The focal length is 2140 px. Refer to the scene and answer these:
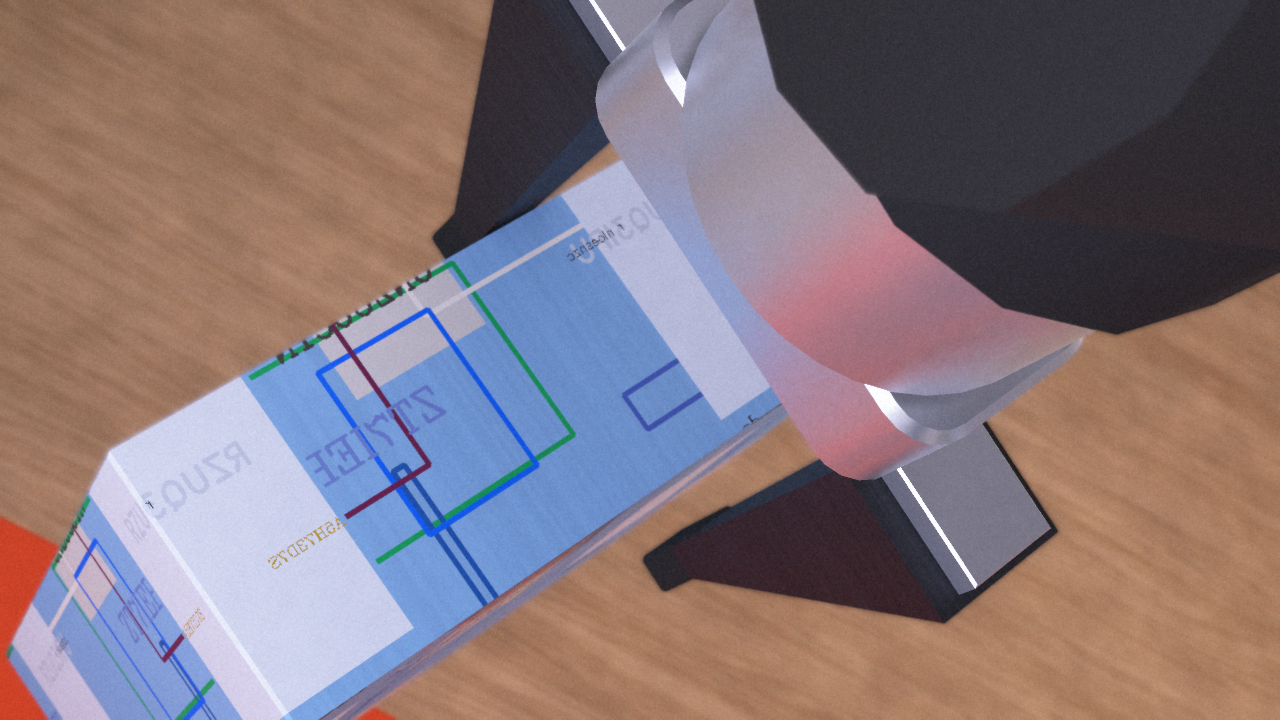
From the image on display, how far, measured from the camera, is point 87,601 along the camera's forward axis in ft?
1.416

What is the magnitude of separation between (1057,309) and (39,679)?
0.297 m

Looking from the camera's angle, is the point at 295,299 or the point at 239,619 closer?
the point at 239,619

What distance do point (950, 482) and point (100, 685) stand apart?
0.198 meters

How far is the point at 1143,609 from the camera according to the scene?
216.8cm

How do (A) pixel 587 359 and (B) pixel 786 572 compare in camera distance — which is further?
(A) pixel 587 359

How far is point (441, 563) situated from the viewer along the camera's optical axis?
39.5cm

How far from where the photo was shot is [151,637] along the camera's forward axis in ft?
1.347

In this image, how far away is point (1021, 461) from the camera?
7.221 feet

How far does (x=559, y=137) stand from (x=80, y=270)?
1.508 meters

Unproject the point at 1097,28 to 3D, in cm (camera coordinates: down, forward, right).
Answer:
(-3.0, 19.6, 4.2)

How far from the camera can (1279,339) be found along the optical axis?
2.498m

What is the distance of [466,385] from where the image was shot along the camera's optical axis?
41.0 centimetres

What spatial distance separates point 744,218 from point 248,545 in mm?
124

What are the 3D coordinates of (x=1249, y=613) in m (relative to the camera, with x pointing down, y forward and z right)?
(0.265, 2.234, 0.637)

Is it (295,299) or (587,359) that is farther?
(295,299)

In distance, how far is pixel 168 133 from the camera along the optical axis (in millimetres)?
1932
